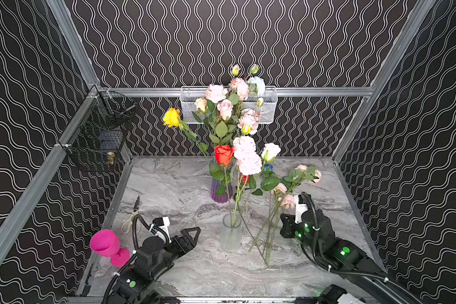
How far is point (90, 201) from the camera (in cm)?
91.4
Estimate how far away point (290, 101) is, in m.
1.006
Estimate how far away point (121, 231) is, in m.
0.932
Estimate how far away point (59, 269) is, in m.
0.738
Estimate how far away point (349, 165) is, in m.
1.143
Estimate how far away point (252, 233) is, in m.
0.941
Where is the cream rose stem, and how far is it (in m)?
(201, 104), 0.810 m
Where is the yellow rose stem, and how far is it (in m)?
(171, 116), 0.777 m
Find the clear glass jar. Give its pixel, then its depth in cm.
(231, 229), 81.5 cm
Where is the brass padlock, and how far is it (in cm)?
(110, 155), 82.9 cm
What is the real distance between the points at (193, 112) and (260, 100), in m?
0.253
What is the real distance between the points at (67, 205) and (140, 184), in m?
0.370
